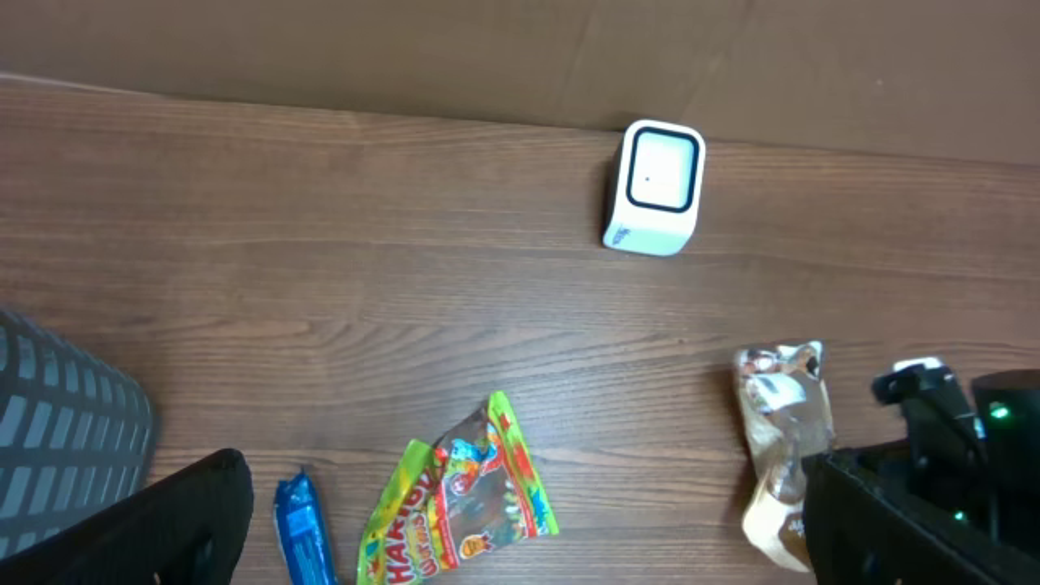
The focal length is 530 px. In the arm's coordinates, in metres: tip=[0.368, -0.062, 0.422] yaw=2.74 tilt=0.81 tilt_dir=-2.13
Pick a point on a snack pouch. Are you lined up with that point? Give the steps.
Snack pouch: pixel (463, 502)
Spot straight below the gripper: (446, 481)
Gap right in the image ≈ 0.016 m
Gap up in the image ≈ -0.016 m
Image right, in the arm's axes = (cos(yaw), sin(yaw)) = (cos(2.74), sin(2.74)) = (-0.920, 0.391)
Image up, in the arm's axes = (-sin(yaw), cos(yaw)) = (-0.391, -0.920)
Move = gap right × image right + gap up × image up = 0.016 × (-0.920, 0.391) + (-0.016) × (-0.391, -0.920) = (-0.008, 0.021) m
Goal = tip + move = (0.368, -0.062) + (-0.008, 0.021) = (0.360, -0.041) m
Length of the move = √((-0.008)² + 0.021²) = 0.022 m
Lined up (within 0.02 m)? 0.022 ≥ 0.02, so no
